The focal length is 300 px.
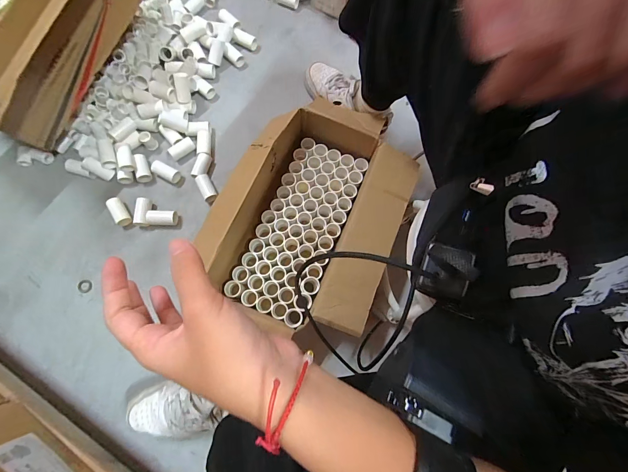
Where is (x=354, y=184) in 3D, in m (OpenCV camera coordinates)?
(0.081, -0.102, 0.610)

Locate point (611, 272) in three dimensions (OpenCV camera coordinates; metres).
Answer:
(0.190, 0.024, 0.195)

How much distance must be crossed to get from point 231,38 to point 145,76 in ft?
0.73

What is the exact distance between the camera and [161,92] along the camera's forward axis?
65.6 centimetres

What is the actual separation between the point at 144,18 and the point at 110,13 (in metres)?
0.12

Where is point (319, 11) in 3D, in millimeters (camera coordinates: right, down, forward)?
(15, -577, 785)

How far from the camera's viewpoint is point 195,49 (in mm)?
716

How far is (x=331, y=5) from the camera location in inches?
29.96

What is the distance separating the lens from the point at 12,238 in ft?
2.04

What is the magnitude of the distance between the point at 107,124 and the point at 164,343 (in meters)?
0.65

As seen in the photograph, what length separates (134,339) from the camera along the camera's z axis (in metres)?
0.17

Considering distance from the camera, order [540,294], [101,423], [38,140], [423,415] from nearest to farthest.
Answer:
[423,415], [540,294], [101,423], [38,140]

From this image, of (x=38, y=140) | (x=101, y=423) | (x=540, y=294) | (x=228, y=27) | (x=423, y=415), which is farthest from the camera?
(x=228, y=27)

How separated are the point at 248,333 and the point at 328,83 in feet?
2.10

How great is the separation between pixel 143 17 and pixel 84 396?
31.39 inches

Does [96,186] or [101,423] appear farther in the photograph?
[96,186]

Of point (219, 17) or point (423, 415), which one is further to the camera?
point (219, 17)

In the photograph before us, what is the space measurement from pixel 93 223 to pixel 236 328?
630 millimetres

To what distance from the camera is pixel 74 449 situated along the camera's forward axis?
1.430 ft

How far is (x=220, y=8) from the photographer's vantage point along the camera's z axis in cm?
76.5

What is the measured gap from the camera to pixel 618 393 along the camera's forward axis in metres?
0.17

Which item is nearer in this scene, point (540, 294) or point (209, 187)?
point (540, 294)

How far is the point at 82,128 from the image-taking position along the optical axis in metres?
0.64
